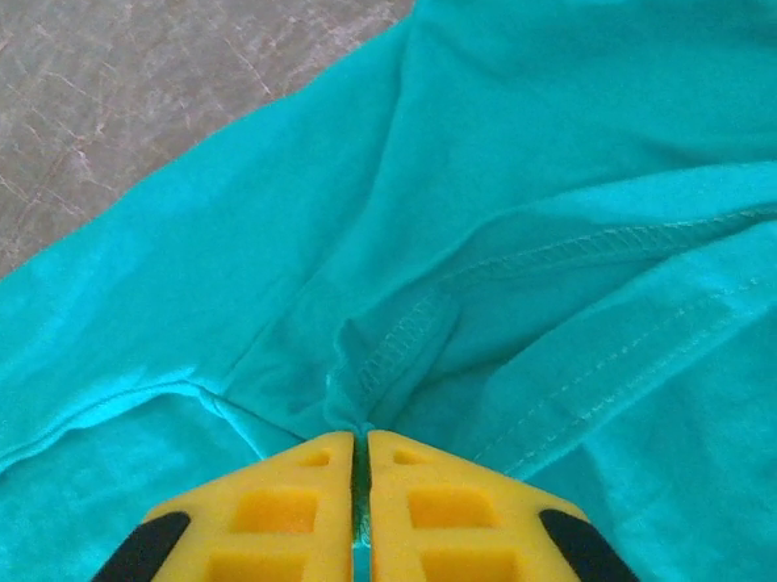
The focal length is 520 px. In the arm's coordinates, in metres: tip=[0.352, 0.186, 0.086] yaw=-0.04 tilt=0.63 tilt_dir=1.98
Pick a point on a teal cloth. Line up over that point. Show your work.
Teal cloth: pixel (492, 246)
Where the gripper would land: (423, 403)
Offset right in the image ~ 0.020 m
Offset up in the image ~ 0.046 m
Image right, in the arm's axes = (cos(yaw), sin(yaw)) = (cos(-0.04), sin(-0.04)) = (0.999, -0.040)
Image up, in the arm's axes = (-sin(yaw), cos(yaw)) = (0.040, 0.999)
Move = offset right * image right + offset up * image up = 0.020 * (0.999, -0.040) + 0.046 * (0.040, 0.999) = (0.022, 0.045) m
New position = tip + move = (0.352, 0.186) + (0.022, 0.045) = (0.374, 0.231) m
Length of the move = sqrt(0.022**2 + 0.045**2) = 0.050 m
Lined up before the move (within 0.02 m)? 0.050 >= 0.02, so no
